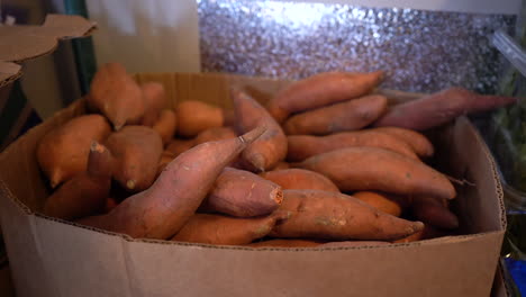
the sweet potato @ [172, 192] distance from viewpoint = 64.0 cm.
